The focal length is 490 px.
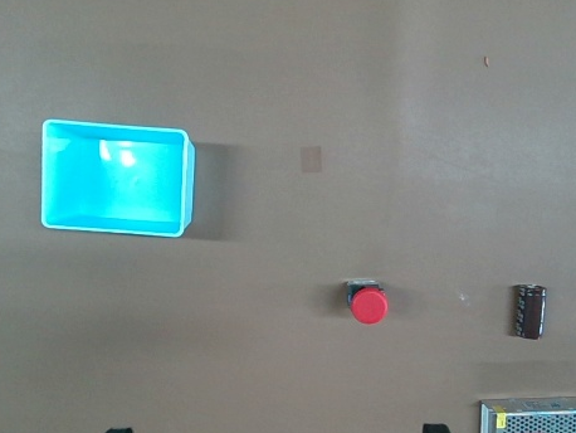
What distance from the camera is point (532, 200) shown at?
0.570 metres

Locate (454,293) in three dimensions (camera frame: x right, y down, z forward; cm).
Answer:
(20.2, 9.4, 57.6)

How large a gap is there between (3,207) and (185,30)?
29.1 centimetres

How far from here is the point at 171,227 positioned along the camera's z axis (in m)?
0.540

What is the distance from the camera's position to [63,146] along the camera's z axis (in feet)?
1.752

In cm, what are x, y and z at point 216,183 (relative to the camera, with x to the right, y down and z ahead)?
(-8.2, -3.8, 57.4)

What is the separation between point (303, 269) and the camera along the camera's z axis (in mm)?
578

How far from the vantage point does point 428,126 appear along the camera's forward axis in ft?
1.864

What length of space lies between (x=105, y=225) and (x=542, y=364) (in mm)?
543

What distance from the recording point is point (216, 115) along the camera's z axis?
571 mm

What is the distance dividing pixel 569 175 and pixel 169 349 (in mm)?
522

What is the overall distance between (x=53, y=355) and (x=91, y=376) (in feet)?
0.168

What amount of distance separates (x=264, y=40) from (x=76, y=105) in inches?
8.88

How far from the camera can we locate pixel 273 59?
1.862 feet

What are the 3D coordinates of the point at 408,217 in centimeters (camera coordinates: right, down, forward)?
(14.3, 0.1, 57.4)

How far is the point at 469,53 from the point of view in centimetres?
56.4

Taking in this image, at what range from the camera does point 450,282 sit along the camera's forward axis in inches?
22.67

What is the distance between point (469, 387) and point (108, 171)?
50.5cm
